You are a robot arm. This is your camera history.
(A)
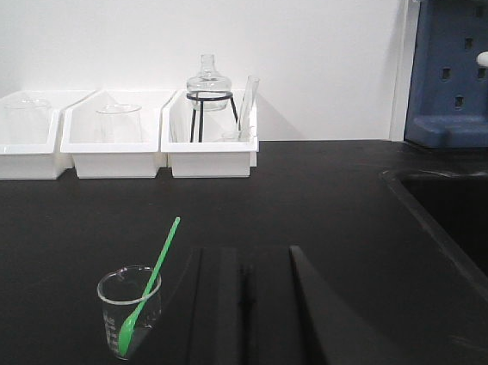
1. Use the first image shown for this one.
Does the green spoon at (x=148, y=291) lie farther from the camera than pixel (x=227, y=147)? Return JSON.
{"value": false}
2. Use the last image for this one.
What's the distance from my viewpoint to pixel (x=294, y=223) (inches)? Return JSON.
{"value_in": 21.8}
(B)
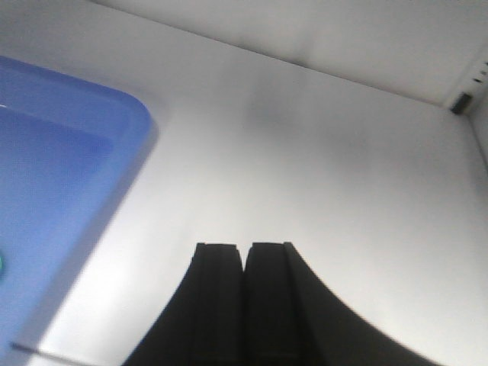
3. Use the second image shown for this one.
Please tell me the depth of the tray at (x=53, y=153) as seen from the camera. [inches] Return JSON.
{"value_in": 10.7}
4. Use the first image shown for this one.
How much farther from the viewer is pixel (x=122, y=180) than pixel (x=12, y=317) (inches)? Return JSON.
{"value_in": 11.8}
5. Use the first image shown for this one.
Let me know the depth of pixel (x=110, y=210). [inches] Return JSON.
{"value_in": 23.5}
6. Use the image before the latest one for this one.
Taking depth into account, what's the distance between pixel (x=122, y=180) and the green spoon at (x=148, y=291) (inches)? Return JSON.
{"value_in": 15.0}
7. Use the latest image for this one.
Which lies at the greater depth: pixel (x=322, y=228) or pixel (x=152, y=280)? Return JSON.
{"value": "pixel (x=322, y=228)"}
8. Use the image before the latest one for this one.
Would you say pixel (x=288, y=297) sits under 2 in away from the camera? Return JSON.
{"value": false}
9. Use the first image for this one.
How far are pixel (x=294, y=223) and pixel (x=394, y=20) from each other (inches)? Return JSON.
{"value_in": 19.7}
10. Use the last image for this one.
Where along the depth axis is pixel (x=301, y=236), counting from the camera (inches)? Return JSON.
{"value_in": 10.8}
